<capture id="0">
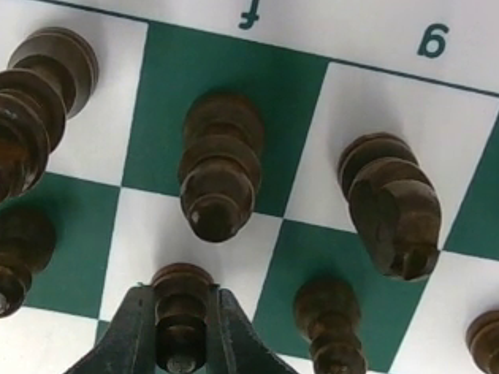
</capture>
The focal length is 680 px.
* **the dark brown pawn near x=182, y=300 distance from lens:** 14.5 centimeters
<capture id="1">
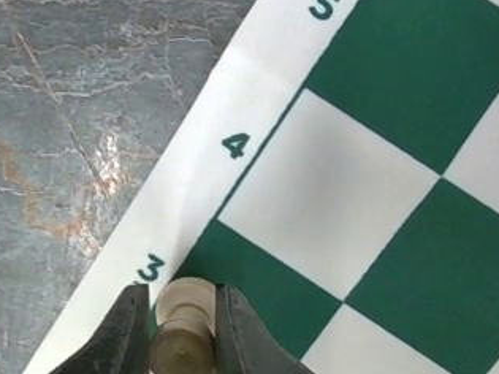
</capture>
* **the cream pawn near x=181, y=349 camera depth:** 12.7 centimeters
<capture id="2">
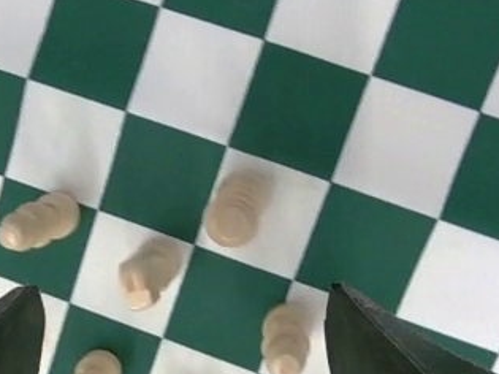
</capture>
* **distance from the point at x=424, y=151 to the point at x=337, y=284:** 9.2 centimeters
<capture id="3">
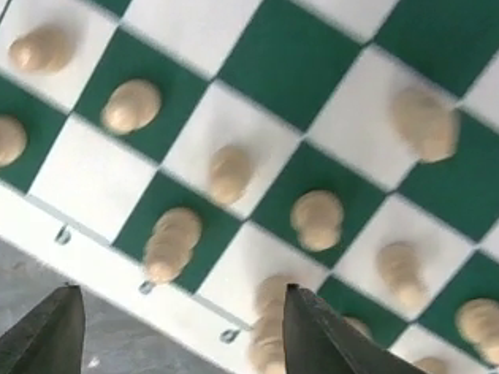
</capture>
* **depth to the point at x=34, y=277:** 26.3 centimeters
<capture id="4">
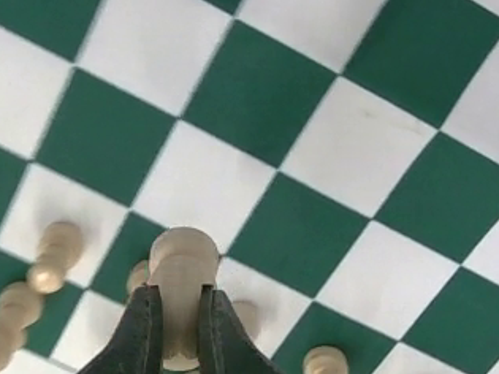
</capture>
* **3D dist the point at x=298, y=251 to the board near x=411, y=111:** 6.0 centimeters
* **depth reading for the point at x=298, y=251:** 24.1 centimeters
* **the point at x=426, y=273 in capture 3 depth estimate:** 25.3 centimeters
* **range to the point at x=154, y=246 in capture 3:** 23.4 centimeters
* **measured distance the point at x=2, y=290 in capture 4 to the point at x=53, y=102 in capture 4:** 7.7 centimeters
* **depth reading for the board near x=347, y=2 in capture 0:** 13.6 centimeters
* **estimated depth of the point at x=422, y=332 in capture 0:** 16.8 centimeters
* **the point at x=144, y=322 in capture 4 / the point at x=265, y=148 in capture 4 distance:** 11.6 centimeters
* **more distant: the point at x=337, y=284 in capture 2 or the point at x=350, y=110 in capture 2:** the point at x=350, y=110 in capture 2
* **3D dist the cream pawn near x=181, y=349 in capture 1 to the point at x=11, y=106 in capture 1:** 7.9 centimeters
